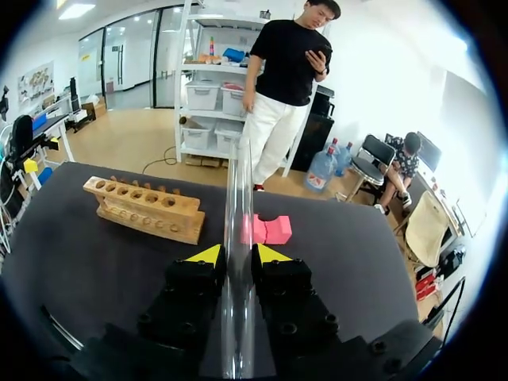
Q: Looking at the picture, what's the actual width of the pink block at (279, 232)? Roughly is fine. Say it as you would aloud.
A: five centimetres
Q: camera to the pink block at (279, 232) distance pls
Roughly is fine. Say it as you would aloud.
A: twenty-nine centimetres
